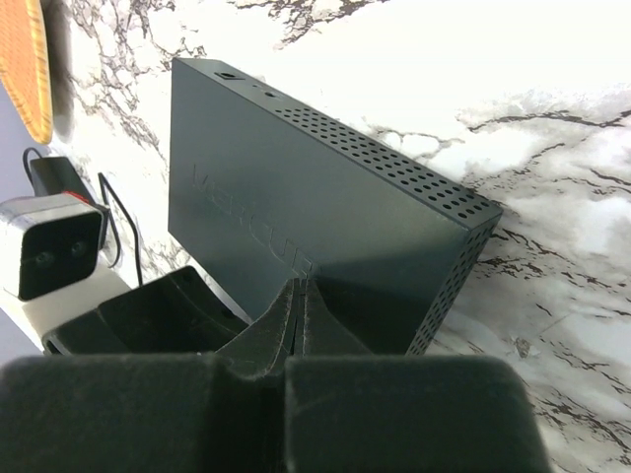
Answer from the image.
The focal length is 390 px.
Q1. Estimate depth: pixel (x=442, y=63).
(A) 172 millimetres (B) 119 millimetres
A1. (B)

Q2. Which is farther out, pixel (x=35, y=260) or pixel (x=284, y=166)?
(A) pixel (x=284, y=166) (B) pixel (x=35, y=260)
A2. (B)

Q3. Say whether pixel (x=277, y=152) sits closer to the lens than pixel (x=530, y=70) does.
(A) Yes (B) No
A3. (B)

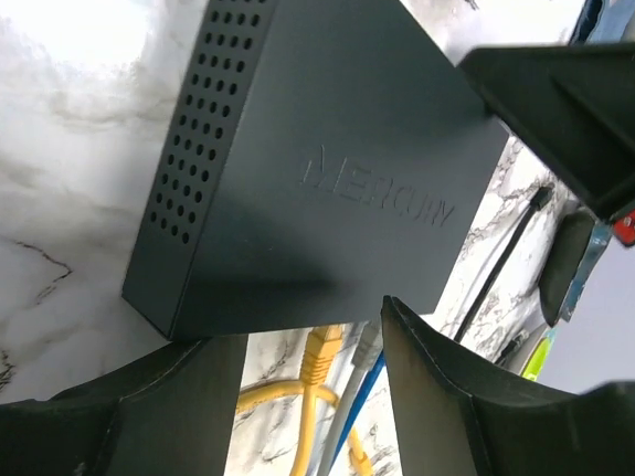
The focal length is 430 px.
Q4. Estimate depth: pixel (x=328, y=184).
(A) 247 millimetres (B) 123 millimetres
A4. (B)

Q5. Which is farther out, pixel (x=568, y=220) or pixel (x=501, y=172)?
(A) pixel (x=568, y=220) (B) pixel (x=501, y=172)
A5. (A)

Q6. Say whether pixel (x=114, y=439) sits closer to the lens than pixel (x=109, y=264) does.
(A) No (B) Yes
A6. (B)

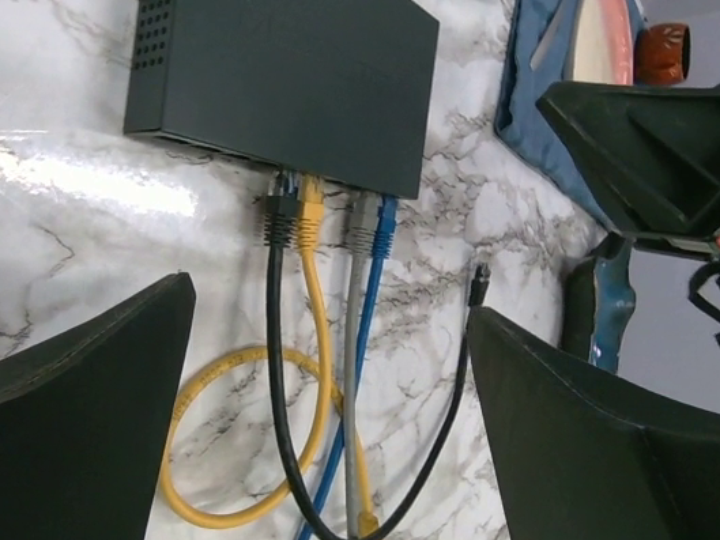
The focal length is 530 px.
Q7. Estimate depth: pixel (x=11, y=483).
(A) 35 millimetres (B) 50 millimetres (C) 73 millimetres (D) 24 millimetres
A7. (C)

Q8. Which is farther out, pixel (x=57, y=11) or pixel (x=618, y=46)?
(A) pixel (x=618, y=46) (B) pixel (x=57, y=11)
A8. (A)

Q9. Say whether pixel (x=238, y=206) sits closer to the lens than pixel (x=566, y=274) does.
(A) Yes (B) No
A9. (A)

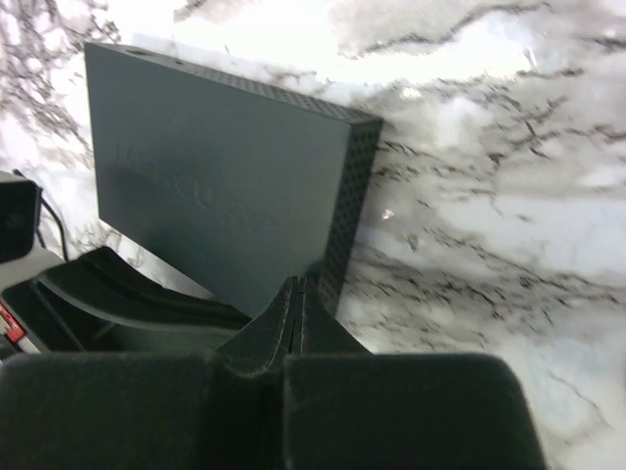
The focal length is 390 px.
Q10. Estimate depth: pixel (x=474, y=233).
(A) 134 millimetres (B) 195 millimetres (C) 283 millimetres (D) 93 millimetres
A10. (A)

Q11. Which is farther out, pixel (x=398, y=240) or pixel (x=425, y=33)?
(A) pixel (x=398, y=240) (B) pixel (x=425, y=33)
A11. (A)

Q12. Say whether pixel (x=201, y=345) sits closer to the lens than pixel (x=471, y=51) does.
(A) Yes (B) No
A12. (B)

